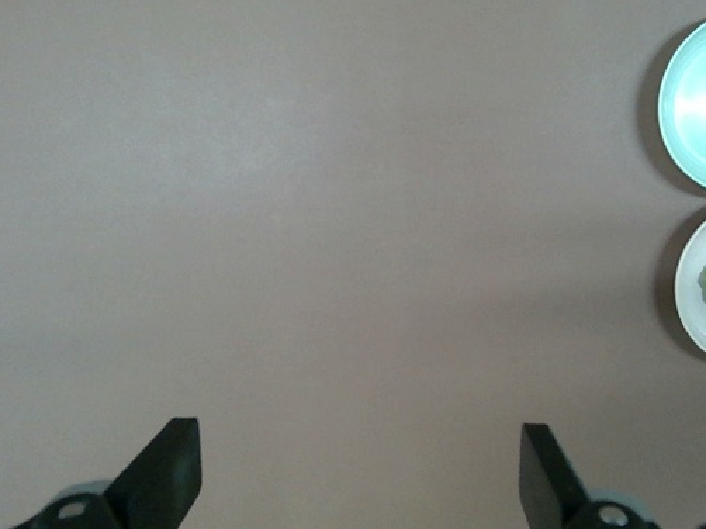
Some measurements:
As far as I can tell, point [277, 367] is 663 mm from the camera.
As the crow flies, point [563, 277] to point [280, 104] is 376 mm.
The camera is separated from point [560, 424] by 642 mm.
A string stretched from point [560, 424] to point [11, 89] would measure 743 mm.
The picture puts point [563, 277] at a depth of 612 mm.
Seen from the camera, point [11, 89] lies at a depth of 634 mm.
